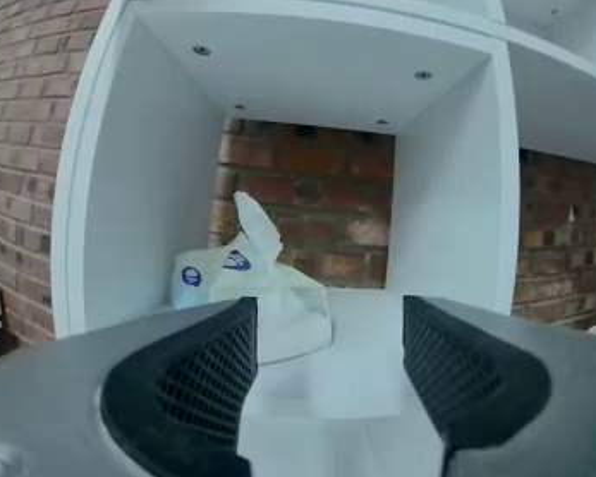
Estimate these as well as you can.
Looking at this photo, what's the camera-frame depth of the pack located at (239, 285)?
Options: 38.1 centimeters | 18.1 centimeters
18.1 centimeters
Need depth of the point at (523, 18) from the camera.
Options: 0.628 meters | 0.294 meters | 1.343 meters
0.294 meters
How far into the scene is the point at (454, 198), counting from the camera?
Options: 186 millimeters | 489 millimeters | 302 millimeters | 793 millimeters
186 millimeters
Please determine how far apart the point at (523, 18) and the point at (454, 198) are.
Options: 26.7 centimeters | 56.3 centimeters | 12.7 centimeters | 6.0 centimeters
56.3 centimeters
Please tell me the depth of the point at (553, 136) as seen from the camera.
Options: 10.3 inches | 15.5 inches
10.3 inches
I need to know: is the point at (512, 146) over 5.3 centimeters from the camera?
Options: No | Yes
Yes
